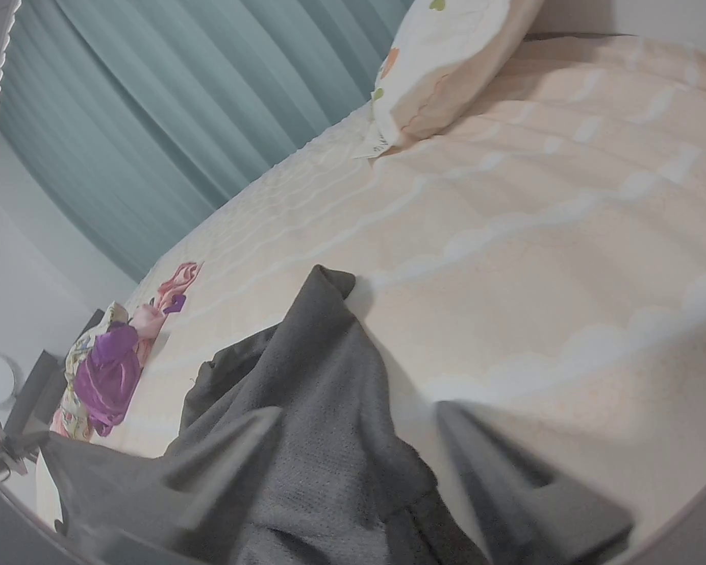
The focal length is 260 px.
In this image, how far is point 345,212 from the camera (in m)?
0.245

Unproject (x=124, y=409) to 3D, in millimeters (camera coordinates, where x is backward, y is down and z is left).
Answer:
(-262, 172, 304)

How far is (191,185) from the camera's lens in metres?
1.372

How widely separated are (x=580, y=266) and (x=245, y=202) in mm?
801

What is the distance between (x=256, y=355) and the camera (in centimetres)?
14.6

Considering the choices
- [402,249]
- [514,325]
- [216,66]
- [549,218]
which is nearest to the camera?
[514,325]

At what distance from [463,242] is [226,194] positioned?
1.604 m

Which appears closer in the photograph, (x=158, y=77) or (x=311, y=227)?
(x=311, y=227)

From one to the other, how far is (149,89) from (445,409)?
1.810 meters

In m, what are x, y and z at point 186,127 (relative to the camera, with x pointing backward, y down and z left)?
(-1.160, -0.841, 0.916)

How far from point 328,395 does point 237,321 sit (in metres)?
0.175

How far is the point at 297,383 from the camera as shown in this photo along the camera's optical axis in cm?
9.2

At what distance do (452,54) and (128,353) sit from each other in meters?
0.549

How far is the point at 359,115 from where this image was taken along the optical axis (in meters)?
0.636

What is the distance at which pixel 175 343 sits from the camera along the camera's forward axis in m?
0.306

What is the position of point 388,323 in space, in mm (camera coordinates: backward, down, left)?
(-130, 21, -18)

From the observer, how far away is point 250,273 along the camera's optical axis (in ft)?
0.966

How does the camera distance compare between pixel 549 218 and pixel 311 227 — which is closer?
pixel 549 218

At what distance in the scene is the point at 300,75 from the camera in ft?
3.232

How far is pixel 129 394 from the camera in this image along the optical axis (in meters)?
0.275

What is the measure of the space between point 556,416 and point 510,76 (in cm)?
38.0

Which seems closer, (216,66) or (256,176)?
(216,66)

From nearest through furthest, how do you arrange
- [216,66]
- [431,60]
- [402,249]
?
[402,249]
[431,60]
[216,66]
